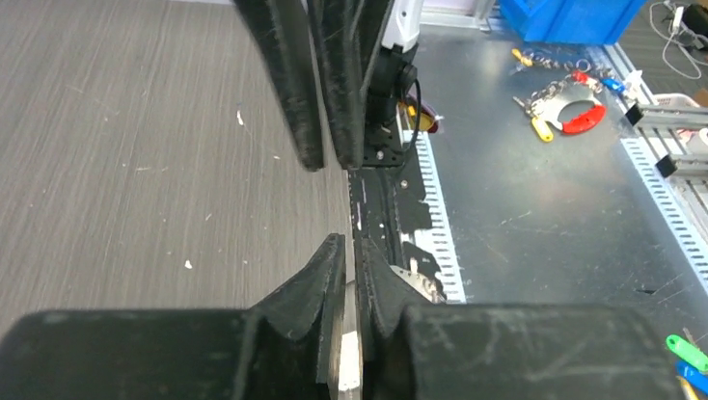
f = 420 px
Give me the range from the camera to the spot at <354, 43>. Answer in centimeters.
11.8 cm.
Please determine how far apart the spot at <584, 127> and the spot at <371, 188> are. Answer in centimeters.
39.0 cm.
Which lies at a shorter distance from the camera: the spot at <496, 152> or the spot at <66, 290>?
The spot at <66, 290>.
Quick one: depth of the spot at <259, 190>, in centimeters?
54.2 cm.
